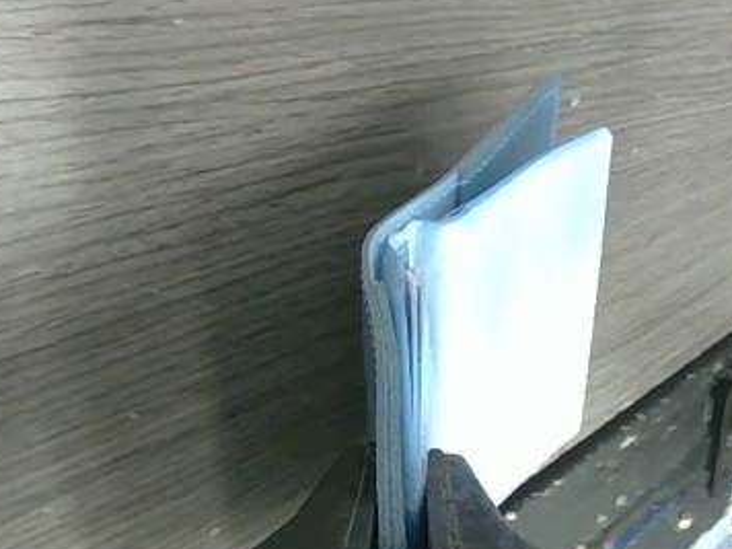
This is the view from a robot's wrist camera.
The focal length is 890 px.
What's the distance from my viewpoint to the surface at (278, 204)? 19.5 centimetres.
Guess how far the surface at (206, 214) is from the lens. 18.1 centimetres.
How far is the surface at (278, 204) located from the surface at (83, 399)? 5.8 centimetres.
